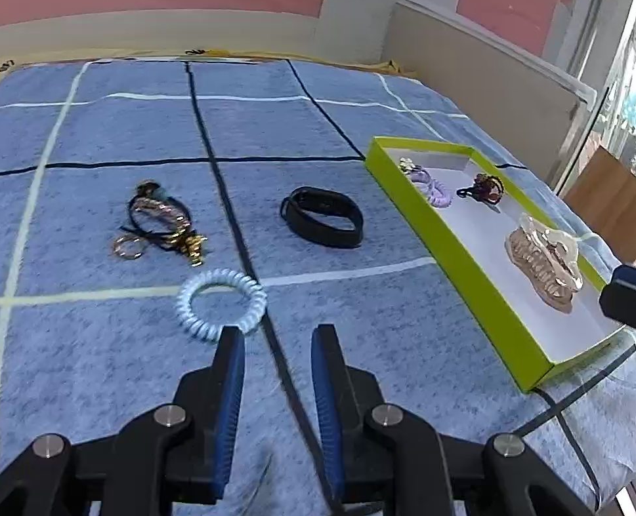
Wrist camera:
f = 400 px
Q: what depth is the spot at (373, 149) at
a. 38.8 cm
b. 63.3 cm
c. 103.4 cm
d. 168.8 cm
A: a
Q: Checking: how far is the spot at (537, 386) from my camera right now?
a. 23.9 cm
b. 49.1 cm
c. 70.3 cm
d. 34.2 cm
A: a
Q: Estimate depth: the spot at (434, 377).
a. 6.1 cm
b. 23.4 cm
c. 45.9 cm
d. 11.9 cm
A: b
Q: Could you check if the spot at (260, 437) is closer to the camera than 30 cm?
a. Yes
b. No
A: a
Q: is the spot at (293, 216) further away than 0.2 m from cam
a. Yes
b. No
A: a
